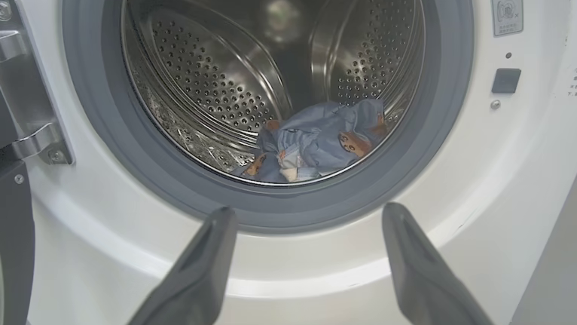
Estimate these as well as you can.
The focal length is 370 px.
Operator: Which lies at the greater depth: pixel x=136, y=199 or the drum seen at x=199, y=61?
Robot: The drum seen at x=199, y=61, I'd say.
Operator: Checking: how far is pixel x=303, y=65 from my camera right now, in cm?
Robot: I'd say 60.1 cm.
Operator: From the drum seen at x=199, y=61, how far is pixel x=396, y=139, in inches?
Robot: approx 14.0 in
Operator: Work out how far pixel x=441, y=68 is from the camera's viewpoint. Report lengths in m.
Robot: I'd say 0.284 m.
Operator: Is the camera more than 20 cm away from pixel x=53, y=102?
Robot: yes
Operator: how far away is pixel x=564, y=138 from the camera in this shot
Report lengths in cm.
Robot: I'd estimate 29.8 cm.
